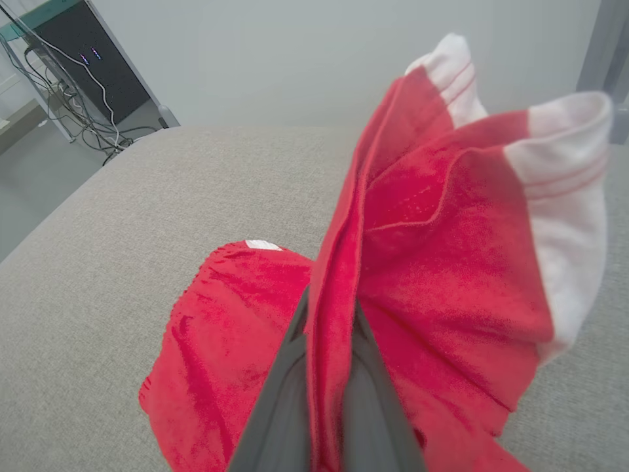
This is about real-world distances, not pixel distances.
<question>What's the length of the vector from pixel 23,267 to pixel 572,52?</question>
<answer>0.741m.</answer>
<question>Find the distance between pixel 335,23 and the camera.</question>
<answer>0.543m.</answer>
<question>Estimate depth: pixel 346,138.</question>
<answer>0.364m.</answer>
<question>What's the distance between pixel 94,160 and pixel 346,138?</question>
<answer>1.442m.</answer>
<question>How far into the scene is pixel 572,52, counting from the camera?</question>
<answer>0.417m.</answer>
